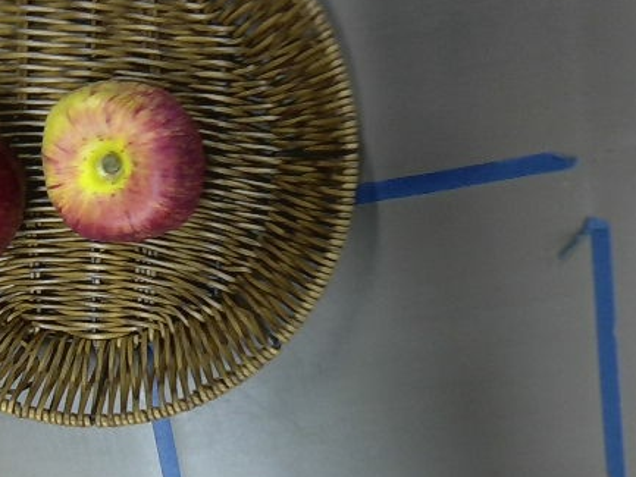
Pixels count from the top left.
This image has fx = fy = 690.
**Question:** With the gripper opened to 10 cm, will the apple at (121, 144) fit between the fingers?
**Answer:** Yes

**Question:** Is it the apple at (121, 144) or the wicker basket at (78, 332) that's farther from the camera?
**Answer:** The wicker basket is further away.

**Question:** Find the real distance, not the image one, between the wicker basket at (78, 332) and the apple at (121, 144). Measure in centimetres.
**Answer:** About 12.1 cm.

